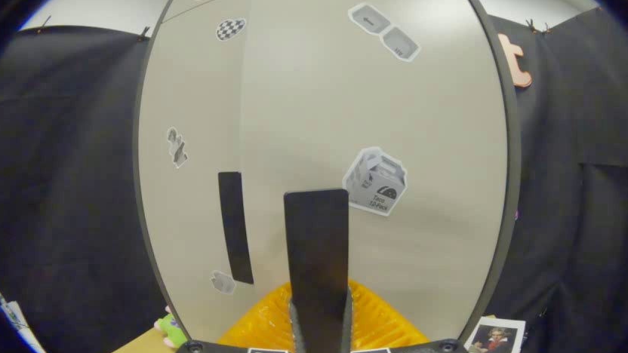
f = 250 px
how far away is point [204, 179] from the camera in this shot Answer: Around 28.4cm.
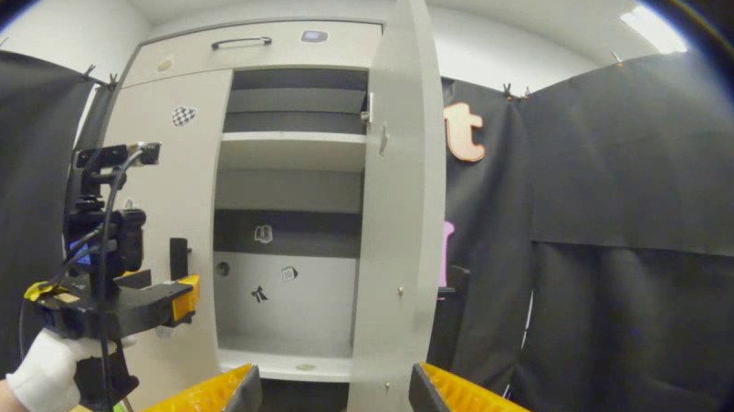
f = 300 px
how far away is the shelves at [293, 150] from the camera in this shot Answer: Around 52.8cm.
